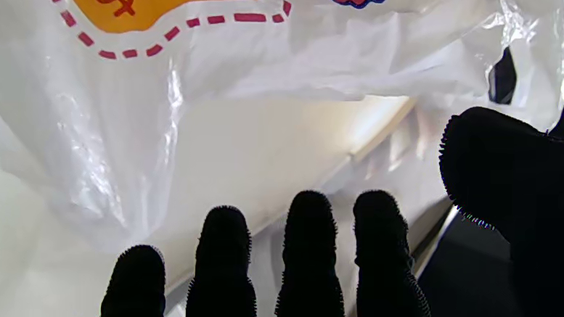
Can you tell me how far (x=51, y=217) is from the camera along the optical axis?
0.388 meters

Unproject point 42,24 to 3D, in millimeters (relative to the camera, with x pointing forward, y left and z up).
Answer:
(152, 89, 50)

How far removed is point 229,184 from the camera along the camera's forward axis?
0.512m

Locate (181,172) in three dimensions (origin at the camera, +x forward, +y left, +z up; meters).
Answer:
(0.460, 0.112, -0.015)

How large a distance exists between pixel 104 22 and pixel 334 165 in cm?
51.1

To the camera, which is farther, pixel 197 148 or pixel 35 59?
pixel 197 148

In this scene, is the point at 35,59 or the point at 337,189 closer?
the point at 35,59

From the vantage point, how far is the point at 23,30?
0.489ft

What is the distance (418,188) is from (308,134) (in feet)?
1.395

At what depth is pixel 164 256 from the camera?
481mm

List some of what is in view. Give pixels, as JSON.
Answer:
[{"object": "bag", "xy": [271, 15]}]

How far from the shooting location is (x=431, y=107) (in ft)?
2.678

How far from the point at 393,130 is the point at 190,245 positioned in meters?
0.424

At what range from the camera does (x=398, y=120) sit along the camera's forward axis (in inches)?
28.91

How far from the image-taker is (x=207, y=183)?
48.7cm

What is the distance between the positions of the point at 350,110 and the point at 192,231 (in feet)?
1.002

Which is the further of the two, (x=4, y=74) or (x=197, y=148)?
(x=197, y=148)

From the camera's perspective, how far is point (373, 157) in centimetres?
70.9
